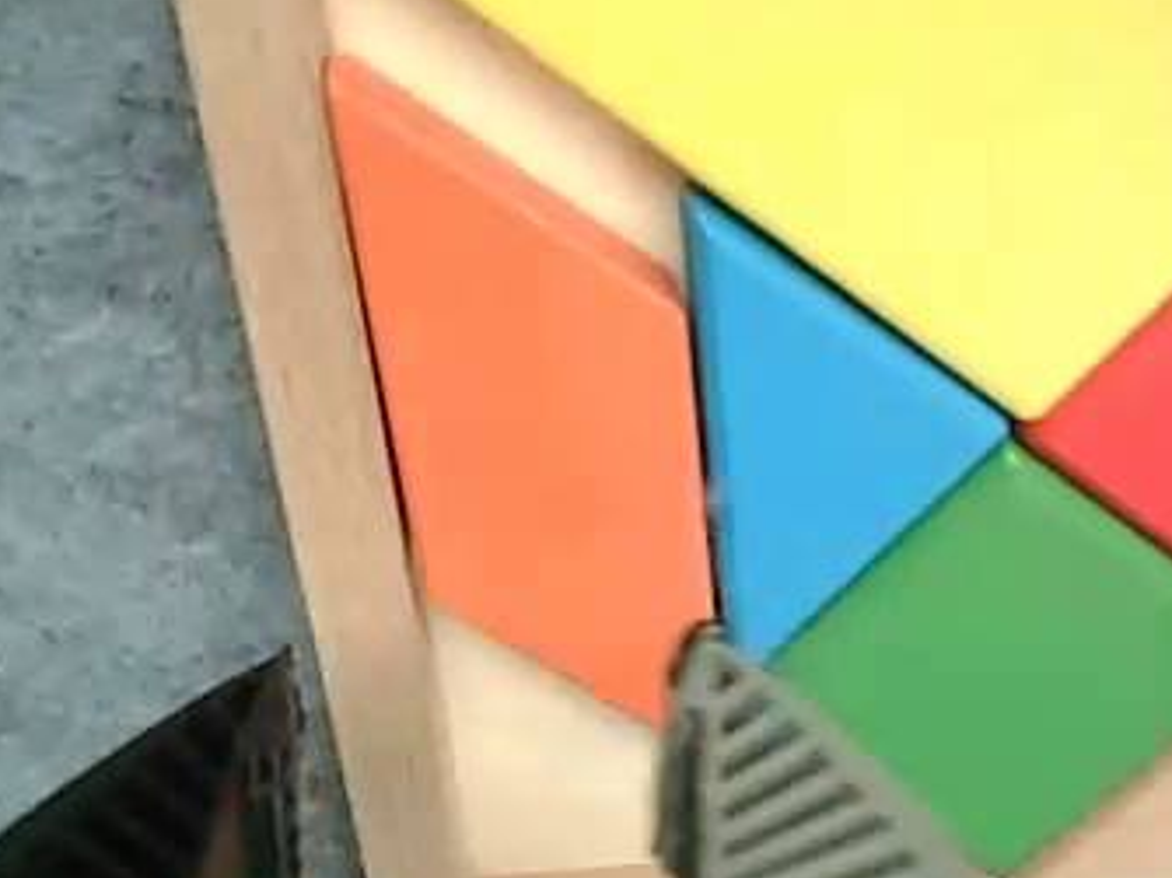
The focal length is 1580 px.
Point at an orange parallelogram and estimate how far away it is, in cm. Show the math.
Location: (530, 425)
Opposite edges: (385, 407), (688, 353)
Size in the image = √((688 − 385)² + (407 − 353)²) = 308 px
Actual size ≈ 2.6 cm
Distance = focal length × actual size ÷ size in the image = 1580 × 2.6 ÷ 308 = 13.3 cm
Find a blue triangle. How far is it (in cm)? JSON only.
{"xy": [827, 425], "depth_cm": 13.2}
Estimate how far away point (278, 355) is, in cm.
13.4
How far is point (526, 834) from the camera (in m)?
0.16
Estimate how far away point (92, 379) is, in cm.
14.5
